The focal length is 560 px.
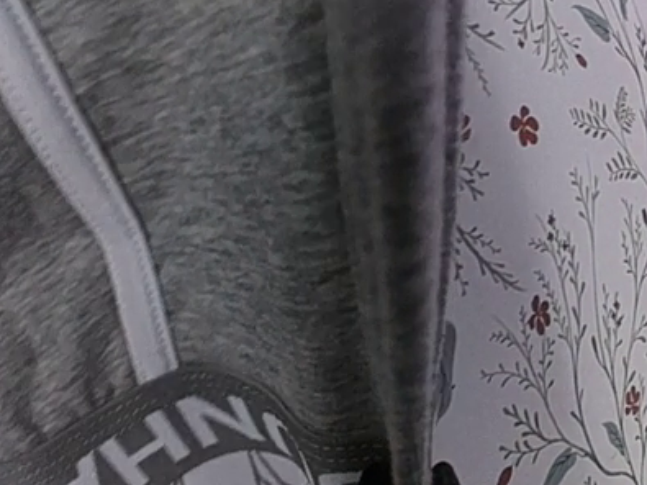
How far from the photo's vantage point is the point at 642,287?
24.4cm

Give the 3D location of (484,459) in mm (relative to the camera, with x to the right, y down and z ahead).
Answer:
(55, 78, 182)

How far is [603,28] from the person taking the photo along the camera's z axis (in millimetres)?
246

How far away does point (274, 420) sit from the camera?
14.3 cm

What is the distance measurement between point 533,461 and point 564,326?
0.183ft

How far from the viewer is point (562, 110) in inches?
8.60

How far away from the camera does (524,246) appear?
0.199m

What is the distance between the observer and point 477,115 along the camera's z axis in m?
0.190

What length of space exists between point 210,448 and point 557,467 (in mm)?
146

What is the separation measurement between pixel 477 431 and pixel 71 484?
131 millimetres

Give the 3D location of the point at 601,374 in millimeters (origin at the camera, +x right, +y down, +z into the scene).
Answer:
(121, 61, 221)

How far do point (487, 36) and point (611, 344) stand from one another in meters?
0.147

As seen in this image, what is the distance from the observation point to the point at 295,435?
0.466 ft

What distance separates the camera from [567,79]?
0.223 m

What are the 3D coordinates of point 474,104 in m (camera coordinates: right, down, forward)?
(0.054, -0.050, 0.190)

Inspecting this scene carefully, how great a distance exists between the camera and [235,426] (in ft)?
0.456

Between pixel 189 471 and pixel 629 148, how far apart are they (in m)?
0.244
